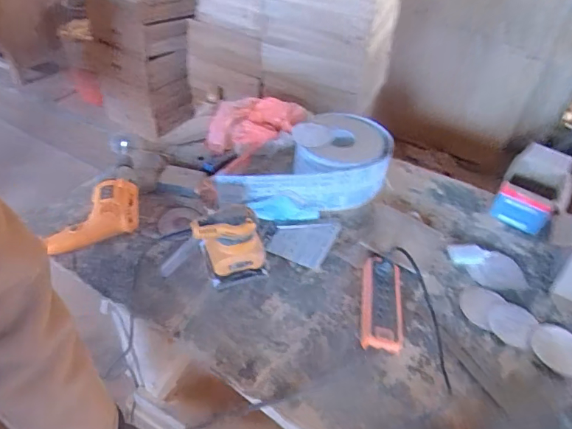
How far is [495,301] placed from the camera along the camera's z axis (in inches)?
33.18

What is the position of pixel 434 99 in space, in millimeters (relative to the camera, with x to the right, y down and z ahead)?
(722, -561, 2124)

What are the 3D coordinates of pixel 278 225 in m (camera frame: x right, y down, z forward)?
(-0.017, 0.025, 0.944)

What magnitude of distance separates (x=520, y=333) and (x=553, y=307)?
0.369 ft

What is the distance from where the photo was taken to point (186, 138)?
1.140 meters

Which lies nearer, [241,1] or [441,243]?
[441,243]

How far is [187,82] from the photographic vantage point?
1.905 metres

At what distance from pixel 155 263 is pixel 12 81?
2143 millimetres

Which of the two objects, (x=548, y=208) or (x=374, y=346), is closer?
(x=374, y=346)

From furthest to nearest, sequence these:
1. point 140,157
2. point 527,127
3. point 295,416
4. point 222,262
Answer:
point 527,127
point 140,157
point 222,262
point 295,416

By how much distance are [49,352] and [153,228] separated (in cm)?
57.5

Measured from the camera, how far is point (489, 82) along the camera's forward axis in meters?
2.058

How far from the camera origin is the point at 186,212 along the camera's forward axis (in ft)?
3.101

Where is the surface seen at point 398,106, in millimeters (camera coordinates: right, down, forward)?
(549, -528, 2135)

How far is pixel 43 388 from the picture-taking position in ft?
1.179

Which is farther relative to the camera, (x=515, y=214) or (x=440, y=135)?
(x=440, y=135)

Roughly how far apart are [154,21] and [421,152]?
4.515 ft

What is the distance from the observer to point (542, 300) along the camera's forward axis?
85.0 centimetres

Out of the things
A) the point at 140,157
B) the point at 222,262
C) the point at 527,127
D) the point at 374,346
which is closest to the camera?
the point at 374,346

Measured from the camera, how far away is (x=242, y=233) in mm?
771

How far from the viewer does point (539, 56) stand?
196.4 centimetres

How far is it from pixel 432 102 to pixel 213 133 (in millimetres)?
1380

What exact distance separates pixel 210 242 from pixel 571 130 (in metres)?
2.012
